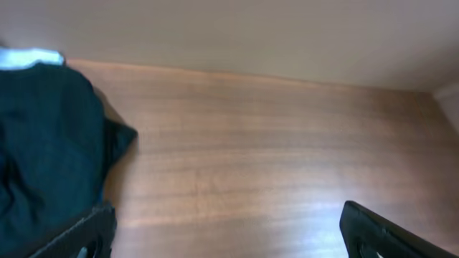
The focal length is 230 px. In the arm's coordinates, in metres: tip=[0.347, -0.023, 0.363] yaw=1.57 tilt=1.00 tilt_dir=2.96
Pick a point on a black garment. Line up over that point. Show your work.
Black garment: at (62, 143)
Going straight down, the gripper lands at: (172, 250)
Gap right in the picture ≈ -0.186 m
Gap up in the picture ≈ 0.136 m
Picture right, in the arm's axes = (cos(yaw), sin(yaw)) = (cos(1.57), sin(1.57)) = (0.001, 1.000)
Picture up, in the arm's axes = (-sin(yaw), cos(yaw)) = (-1.000, 0.001)
Move = gap right × picture right + gap up × picture up = -0.186 × (0.001, 1.000) + 0.136 × (-1.000, 0.001) = (-0.136, -0.186) m
New position = tip + move = (0.347, -0.023) + (-0.136, -0.186) = (0.211, -0.209) m
Length of the move = √((-0.136)² + (-0.186)²) = 0.230 m
Already lined up (within 0.02 m)? 0.230 ≥ 0.02, so no
